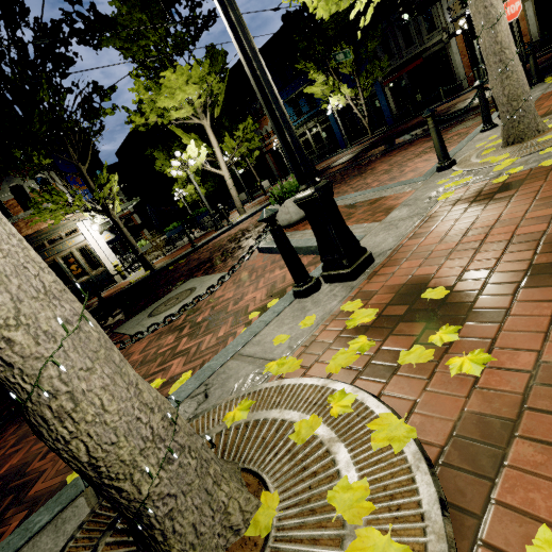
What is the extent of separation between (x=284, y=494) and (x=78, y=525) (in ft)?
4.15

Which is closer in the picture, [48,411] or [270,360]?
[48,411]

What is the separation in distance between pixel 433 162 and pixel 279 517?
7046mm

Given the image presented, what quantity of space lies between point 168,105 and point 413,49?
65.0 feet

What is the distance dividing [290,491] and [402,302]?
1.44m

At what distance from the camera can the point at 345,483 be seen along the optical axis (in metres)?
1.25

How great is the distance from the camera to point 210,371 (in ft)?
8.91

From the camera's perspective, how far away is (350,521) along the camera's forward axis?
1109 millimetres

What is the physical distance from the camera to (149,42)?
13.1 metres

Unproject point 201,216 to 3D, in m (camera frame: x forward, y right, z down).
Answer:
(18.80, -4.03, -3.20)

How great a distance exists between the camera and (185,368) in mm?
3437

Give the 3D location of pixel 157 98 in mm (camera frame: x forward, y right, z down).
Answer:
(13523, -4529, -6812)

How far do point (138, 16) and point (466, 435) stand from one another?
15445mm

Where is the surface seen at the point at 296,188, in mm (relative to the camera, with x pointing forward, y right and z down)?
(6672, 401, -1678)

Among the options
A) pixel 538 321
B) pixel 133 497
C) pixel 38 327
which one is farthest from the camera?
pixel 538 321

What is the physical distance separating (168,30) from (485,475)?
15605 mm

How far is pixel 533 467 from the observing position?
1032 millimetres

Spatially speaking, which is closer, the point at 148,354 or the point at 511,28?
the point at 148,354

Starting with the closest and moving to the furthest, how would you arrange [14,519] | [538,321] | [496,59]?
[538,321] < [14,519] < [496,59]

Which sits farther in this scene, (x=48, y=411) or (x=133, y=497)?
(x=133, y=497)

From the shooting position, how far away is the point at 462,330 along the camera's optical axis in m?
1.76

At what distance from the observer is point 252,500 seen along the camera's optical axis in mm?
1334

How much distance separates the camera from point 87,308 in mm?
12626
